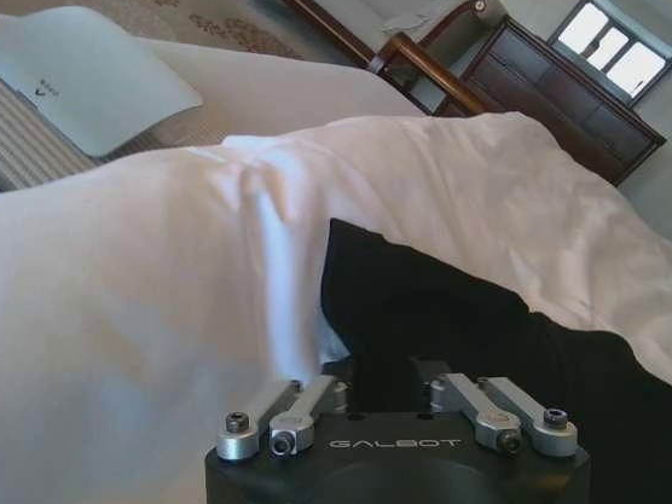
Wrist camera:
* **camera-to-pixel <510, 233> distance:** 51.1 centimeters
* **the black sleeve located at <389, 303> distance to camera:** 24.7 centimeters
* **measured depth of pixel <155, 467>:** 14.5 centimeters
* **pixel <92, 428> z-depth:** 13.0 centimeters
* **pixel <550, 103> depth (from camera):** 270.1 centimeters
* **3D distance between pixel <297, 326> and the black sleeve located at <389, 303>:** 5.3 centimeters
